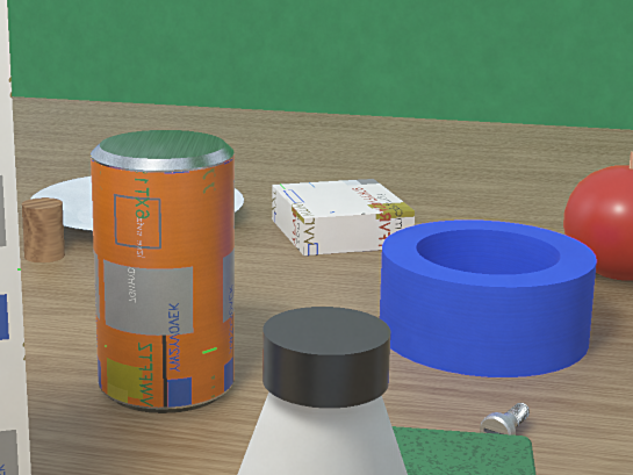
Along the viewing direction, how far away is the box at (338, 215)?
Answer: ~780 mm
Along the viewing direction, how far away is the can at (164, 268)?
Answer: ~536 mm
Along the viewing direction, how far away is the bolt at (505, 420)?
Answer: ~532 mm
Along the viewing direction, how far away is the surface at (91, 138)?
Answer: ~1086 mm
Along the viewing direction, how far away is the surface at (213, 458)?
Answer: ~522 mm
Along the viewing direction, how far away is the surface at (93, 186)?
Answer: ~544 mm
